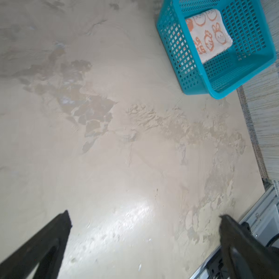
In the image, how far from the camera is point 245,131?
21.28 inches

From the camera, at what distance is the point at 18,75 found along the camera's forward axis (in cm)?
26.8

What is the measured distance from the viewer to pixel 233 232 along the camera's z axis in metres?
0.08

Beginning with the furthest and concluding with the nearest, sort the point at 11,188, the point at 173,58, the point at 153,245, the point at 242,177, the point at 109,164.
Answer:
the point at 242,177, the point at 173,58, the point at 153,245, the point at 109,164, the point at 11,188

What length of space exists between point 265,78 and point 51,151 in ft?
2.14

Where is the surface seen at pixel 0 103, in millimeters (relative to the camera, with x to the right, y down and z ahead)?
(-222, -55, 256)

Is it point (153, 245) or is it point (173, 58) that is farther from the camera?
point (173, 58)

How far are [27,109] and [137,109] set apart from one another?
0.21 meters

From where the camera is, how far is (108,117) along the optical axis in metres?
0.33

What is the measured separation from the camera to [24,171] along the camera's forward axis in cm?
26.3

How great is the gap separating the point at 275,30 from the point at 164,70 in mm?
369

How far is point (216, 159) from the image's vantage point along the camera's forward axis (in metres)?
0.46

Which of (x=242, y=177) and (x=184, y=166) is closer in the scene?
(x=184, y=166)

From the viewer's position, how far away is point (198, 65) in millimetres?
308

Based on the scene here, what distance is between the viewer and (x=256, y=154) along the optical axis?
0.57m

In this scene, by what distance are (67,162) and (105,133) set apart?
0.285 ft

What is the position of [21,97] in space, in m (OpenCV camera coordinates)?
(-0.199, -0.066, 0.268)

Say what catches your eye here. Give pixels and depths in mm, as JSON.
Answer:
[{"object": "tabletop", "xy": [98, 144], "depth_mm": 318}]
